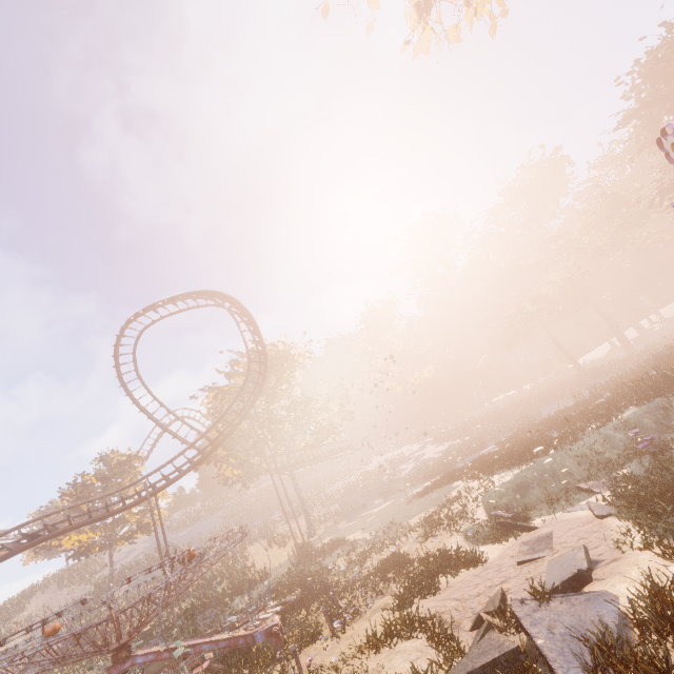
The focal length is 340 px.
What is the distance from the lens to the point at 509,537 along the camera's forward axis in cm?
1162

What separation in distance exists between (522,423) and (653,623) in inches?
1348

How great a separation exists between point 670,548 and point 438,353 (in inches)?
2198

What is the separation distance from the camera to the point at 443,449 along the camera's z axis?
45000 mm

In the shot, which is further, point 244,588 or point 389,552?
point 244,588

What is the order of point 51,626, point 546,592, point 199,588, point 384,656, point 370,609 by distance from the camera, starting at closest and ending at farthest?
point 546,592
point 384,656
point 370,609
point 51,626
point 199,588

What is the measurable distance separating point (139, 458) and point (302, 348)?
73.8 feet

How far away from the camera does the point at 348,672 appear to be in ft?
25.3

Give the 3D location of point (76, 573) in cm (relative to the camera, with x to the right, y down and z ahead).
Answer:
(-4116, 3734, 5322)

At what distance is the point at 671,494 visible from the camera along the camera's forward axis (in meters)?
8.41

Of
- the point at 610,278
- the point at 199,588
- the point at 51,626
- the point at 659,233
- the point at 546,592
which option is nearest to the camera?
the point at 546,592

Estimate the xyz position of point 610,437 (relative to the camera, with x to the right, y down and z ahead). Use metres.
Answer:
(11.99, 4.41, 14.78)

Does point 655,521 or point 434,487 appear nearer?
point 655,521

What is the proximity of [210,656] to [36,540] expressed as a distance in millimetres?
11666

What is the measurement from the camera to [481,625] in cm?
743

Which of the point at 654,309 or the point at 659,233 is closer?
the point at 659,233

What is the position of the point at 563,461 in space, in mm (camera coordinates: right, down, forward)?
(9486, 5216, 14086)

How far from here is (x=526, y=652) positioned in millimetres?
5738

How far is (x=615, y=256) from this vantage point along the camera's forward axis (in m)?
57.0

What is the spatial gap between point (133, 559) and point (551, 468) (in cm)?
6296

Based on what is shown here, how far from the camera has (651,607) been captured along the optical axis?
5.16m

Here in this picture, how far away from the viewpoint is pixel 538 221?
57.2 meters

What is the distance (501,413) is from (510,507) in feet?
132
